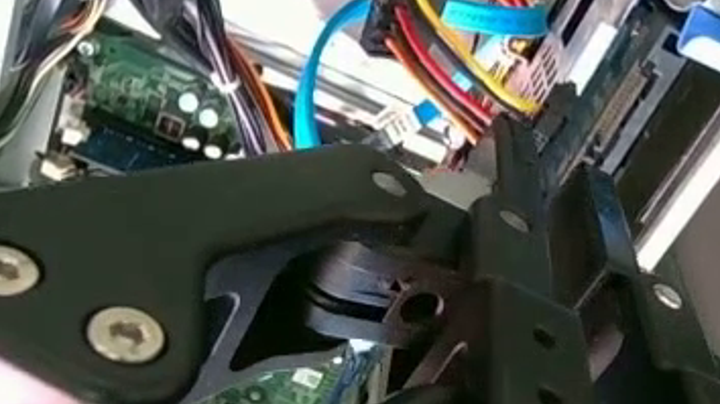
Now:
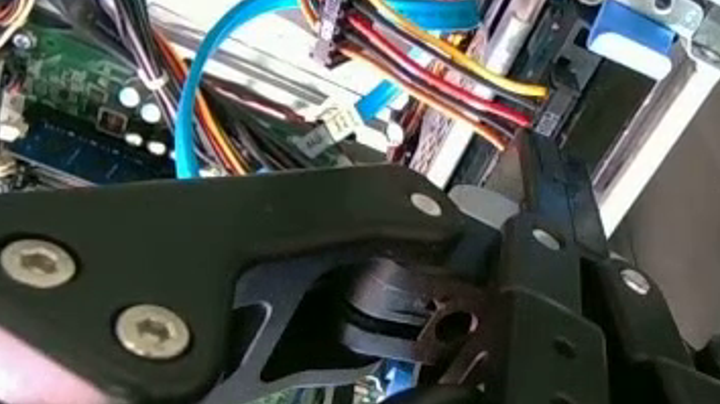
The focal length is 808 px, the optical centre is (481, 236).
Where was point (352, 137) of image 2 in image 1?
[404, 140]
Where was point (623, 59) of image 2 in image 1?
[711, 62]
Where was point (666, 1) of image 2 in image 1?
out of view
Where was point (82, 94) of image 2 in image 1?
[141, 100]
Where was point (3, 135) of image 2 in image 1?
[66, 138]
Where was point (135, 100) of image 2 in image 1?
[193, 105]
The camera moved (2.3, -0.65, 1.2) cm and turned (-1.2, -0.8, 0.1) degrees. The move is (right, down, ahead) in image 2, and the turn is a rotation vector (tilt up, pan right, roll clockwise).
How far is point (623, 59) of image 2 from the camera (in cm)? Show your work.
In image 1: (711, 62)
Lens distortion: small
Corrected for the turn = (711, 62) rotated by (1.2, 0.8, -0.1) degrees = (724, 43)
Disparity in x = 724 − 623 = 101 px
Pixels from centre = 724 − 481 = 243 px
Depth = (focal length × move right − pixels from centre × move ahead) / disparity = (808 × 2.3 − 243 × 1.2) / 101 = (1858.4 − 291.6) / 101 = 1566.8 / 101 = 15.5 cm
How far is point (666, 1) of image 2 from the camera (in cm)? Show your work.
In image 1: out of view, so can't triangulate
Depth by eye ≈ 15.6 cm
